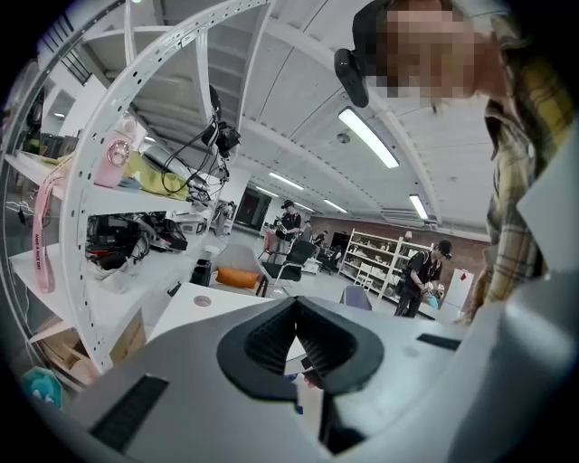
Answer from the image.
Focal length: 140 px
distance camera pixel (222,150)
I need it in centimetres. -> Somewhere near 65.9cm.
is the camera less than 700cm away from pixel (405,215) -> Yes
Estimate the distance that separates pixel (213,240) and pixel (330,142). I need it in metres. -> They're about 4.013m apart.
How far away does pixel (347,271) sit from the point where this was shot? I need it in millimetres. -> It's 4848mm away.
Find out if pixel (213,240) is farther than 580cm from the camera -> No
